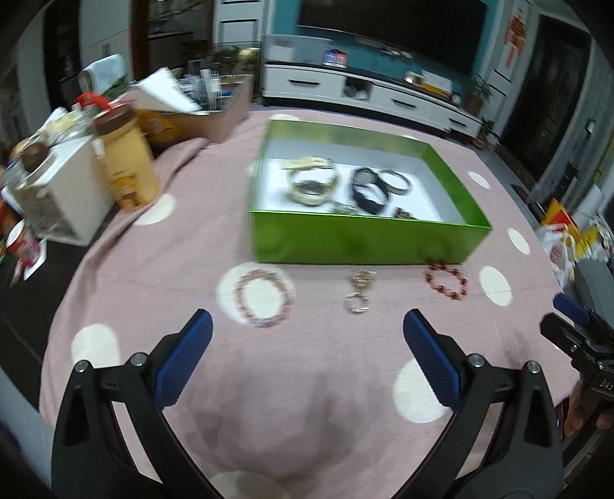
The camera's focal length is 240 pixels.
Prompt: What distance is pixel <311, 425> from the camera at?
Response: About 149 mm

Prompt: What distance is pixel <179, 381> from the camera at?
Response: About 69 mm

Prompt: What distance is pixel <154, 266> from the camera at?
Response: About 220 mm

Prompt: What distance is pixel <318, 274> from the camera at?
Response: About 245 mm

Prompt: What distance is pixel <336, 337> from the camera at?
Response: About 203 mm

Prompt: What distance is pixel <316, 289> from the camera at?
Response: About 233 mm

